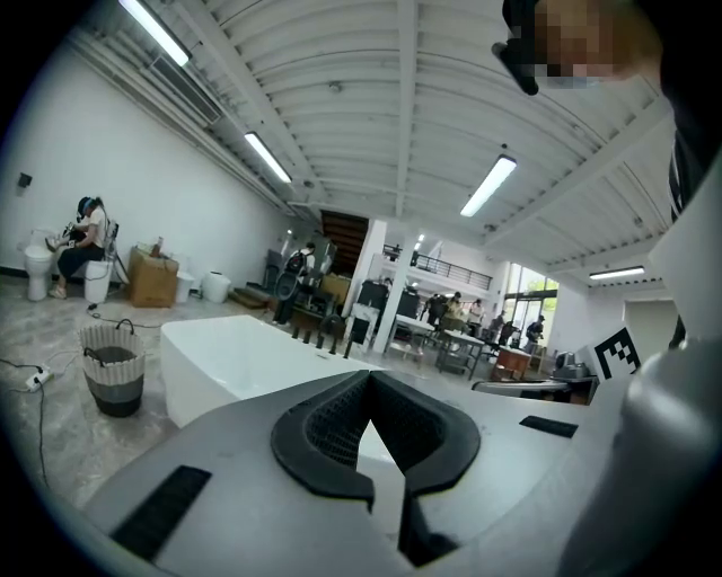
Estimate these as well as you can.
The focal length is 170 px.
Euclidean the point at x=368, y=331–the tub at x=243, y=355: 2.05 m
Euclidean the point at x=226, y=374–the point at x=402, y=321: 2.74 m
Euclidean the point at x=465, y=384–the point at x=252, y=349: 3.17 m
Euclidean the point at x=295, y=336–the point at x=516, y=254: 4.33 m
the tub at x=243, y=355 z-depth: 1.05 m
camera range to the point at x=252, y=349: 1.09 m
